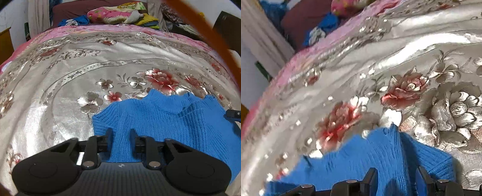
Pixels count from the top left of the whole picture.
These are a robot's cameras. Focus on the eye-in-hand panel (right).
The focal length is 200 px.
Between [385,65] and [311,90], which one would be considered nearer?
[385,65]

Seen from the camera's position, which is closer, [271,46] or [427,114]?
[427,114]

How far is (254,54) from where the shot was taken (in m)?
2.085

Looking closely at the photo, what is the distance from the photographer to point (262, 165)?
1.432 feet

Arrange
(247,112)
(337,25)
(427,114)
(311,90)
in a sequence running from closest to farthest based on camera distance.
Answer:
(427,114)
(311,90)
(247,112)
(337,25)

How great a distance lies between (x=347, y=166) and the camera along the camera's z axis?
214 mm

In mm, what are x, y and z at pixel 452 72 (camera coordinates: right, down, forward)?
(125, -37, 263)

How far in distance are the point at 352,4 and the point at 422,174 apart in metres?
1.531

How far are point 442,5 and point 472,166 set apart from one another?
0.417 meters

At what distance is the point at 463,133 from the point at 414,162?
2.41 inches

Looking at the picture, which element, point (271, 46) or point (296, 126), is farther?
point (271, 46)

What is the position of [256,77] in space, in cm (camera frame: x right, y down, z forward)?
(-127.7, -27.7, 223.5)

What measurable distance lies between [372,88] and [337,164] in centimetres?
16.4

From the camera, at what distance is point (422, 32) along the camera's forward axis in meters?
0.387

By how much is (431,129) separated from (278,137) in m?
0.400

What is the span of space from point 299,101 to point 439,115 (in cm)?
42.2

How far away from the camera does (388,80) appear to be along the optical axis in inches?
13.47

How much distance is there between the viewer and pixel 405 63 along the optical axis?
346 mm

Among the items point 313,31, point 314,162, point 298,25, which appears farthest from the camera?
point 298,25

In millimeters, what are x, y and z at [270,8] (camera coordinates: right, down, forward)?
(-1048, -1012, 2001)

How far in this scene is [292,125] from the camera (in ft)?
1.560

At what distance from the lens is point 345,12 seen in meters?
1.534

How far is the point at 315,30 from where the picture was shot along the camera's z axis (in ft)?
5.803
